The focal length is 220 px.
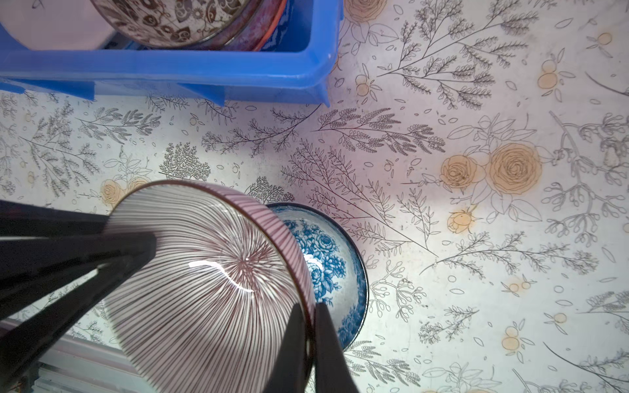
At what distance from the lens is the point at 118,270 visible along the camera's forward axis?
0.11 meters

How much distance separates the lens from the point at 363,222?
0.20 metres

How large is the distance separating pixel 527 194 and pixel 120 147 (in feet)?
1.30

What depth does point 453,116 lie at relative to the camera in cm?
18.4

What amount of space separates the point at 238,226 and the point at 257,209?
0.04 m

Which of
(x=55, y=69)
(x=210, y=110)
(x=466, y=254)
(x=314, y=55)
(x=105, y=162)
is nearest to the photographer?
(x=314, y=55)

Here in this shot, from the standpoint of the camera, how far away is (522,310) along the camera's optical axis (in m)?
0.19

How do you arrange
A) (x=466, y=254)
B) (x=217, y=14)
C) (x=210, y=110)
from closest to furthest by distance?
(x=217, y=14), (x=466, y=254), (x=210, y=110)

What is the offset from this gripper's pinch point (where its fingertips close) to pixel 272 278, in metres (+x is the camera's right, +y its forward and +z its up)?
(-0.023, 0.042, 0.000)

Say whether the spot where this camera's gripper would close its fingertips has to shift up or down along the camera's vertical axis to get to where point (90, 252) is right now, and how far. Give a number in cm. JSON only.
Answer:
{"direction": "up", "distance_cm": 2.5}

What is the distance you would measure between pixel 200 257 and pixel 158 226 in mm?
31

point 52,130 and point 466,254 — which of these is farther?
point 52,130

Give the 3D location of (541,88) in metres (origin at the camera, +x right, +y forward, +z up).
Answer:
(0.179, 0.171, 0.075)

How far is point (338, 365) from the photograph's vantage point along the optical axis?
6.2cm

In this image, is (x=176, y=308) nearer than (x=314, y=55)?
No

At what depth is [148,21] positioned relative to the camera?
0.485 ft

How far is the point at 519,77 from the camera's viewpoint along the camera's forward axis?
0.568 ft

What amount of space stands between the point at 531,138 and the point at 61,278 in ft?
1.03

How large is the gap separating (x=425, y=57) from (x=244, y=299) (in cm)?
22.3

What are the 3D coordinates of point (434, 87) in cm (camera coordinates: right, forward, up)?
(10.4, 18.4, 8.1)

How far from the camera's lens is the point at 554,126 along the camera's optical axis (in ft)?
0.56

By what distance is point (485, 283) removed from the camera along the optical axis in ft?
0.62

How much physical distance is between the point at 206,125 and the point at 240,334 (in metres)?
0.18

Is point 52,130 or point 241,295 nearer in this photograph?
point 241,295

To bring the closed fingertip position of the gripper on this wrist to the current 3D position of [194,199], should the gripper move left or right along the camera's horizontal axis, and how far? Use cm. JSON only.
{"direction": "left", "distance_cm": 6.1}

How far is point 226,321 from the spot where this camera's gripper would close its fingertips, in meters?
0.07

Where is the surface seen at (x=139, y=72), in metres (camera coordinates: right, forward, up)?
(-0.096, 0.123, 0.062)
